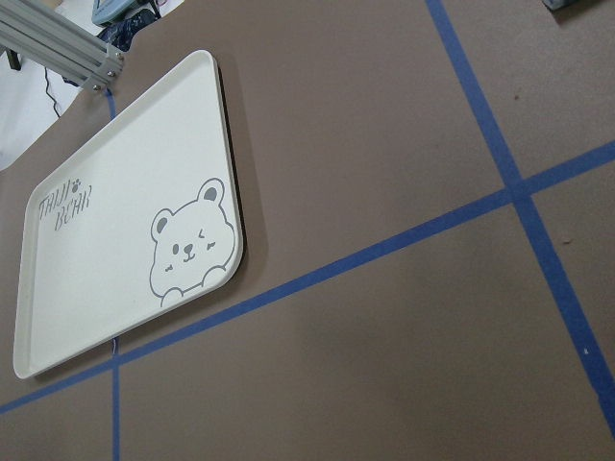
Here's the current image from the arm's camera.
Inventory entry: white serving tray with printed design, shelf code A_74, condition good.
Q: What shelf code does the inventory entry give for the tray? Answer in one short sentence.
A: The tray's shelf code is A_74.
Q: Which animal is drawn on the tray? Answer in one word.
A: Bear
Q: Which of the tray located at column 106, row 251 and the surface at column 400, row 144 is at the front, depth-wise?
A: surface at column 400, row 144
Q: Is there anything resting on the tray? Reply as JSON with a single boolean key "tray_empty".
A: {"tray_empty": true}
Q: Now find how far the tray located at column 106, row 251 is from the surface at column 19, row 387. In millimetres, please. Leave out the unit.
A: 213
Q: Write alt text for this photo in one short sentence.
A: A white tray lies on a brown surface crossed by blue lines.
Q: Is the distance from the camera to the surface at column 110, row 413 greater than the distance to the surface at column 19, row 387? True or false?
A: false
